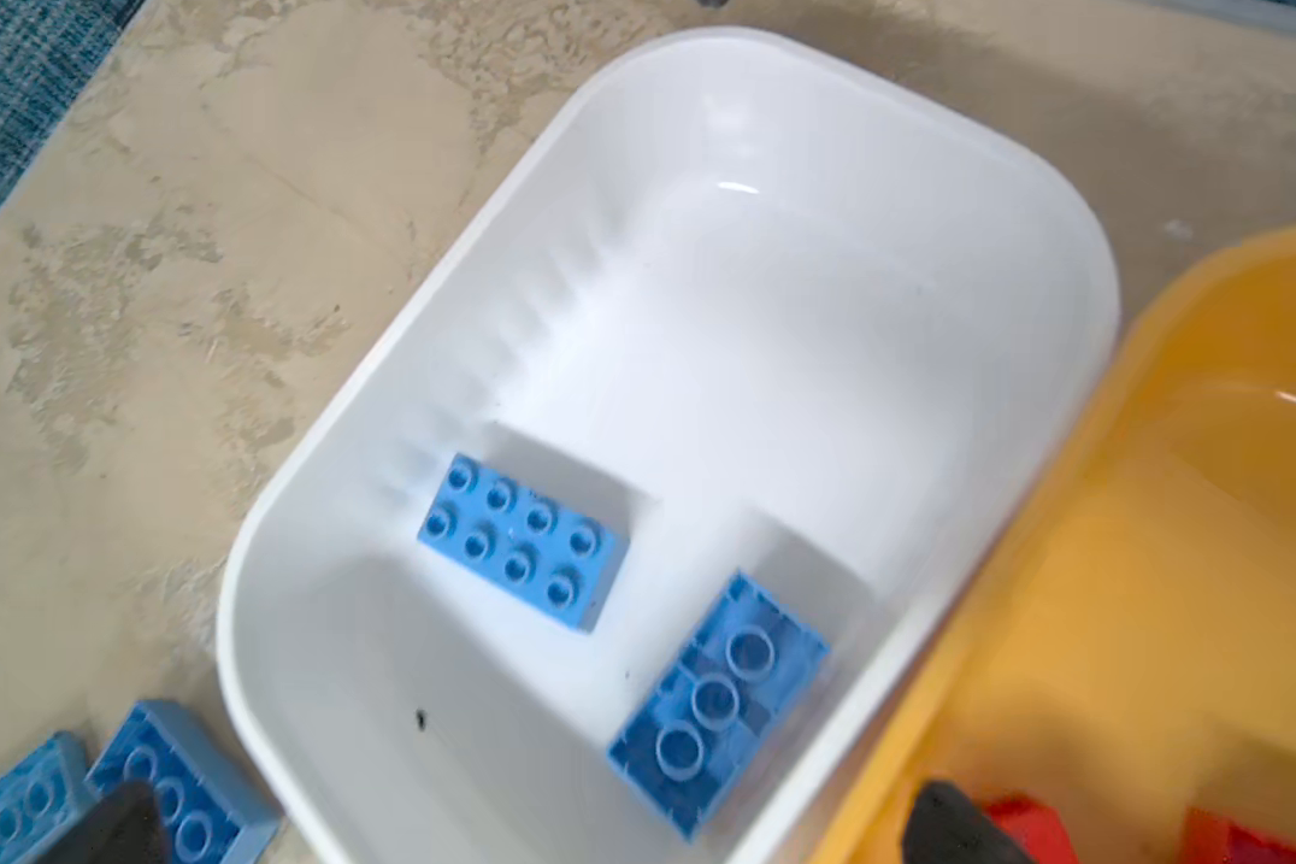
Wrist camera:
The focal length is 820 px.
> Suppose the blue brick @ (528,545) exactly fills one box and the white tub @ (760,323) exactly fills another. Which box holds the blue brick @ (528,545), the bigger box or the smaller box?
the smaller box
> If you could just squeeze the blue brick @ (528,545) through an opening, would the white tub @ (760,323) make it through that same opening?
no
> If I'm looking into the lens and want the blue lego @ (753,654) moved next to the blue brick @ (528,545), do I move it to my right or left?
right
